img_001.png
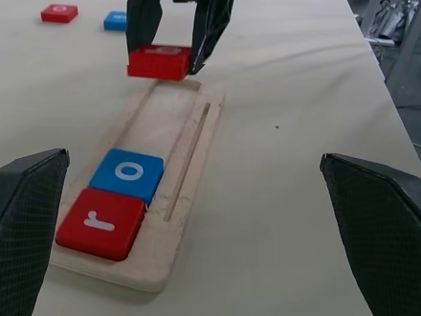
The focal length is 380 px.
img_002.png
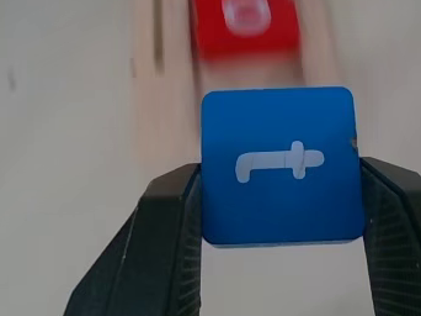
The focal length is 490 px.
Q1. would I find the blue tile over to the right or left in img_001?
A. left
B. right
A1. A. left

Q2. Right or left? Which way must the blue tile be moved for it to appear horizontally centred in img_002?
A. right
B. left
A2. B. left

